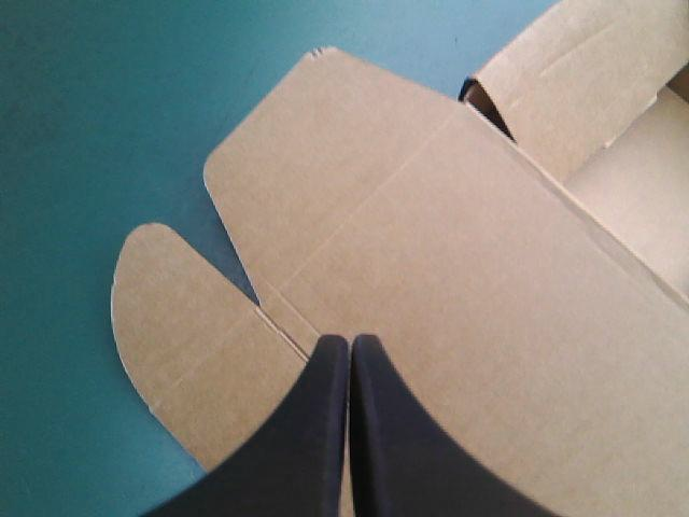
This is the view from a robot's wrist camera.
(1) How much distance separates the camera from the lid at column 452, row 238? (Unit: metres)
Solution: ~0.340 m
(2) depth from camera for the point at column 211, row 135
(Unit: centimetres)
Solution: ~40.0 cm
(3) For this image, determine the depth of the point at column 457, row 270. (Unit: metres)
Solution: ~0.336 m
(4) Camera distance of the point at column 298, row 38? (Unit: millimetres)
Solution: ~427 mm
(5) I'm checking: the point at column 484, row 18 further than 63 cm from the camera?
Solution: no
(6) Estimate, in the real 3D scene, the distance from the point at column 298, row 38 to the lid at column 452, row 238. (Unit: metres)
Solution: ~0.210 m
